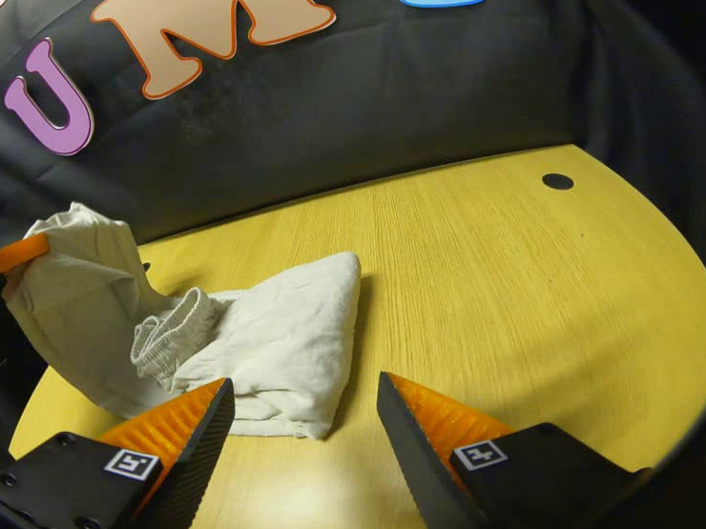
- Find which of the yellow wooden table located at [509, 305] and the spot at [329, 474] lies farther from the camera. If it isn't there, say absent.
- The yellow wooden table located at [509, 305]
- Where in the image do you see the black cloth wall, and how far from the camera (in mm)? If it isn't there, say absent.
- [356, 95], 427 millimetres
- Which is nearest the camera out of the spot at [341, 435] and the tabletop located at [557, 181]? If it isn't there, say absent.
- The spot at [341, 435]
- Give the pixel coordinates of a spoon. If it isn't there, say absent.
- absent
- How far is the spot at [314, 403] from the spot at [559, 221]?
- 392 millimetres
